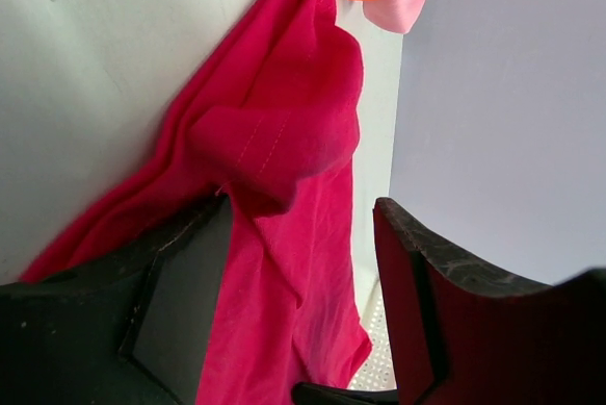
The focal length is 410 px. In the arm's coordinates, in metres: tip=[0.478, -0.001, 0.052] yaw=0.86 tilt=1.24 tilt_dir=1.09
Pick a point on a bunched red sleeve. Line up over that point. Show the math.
Bunched red sleeve: pixel (281, 145)
Going straight down, the gripper lands at: (265, 196)
Gap right in the image ≈ -0.008 m (as if seen from straight overhead; perspective puts the point's pixel right of the landing spot)
Gap up in the image ≈ 0.033 m
Image right, in the arm's axes = (cos(yaw), sin(yaw)) = (cos(0.86), sin(0.86)) = (0.652, 0.758)
Image up, in the arm's axes = (-sin(yaw), cos(yaw)) = (-0.758, 0.652)
Move = gap right × image right + gap up × image up = -0.008 × (0.652, 0.758) + 0.033 × (-0.758, 0.652) = (-0.030, 0.015) m
Goal = tip + move = (0.478, -0.001) + (-0.030, 0.015) = (0.448, 0.014) m
Distance to move = √((-0.030)² + 0.015²) = 0.034 m
Already lined up (within 0.02 m)? 0.034 ≥ 0.02, so no
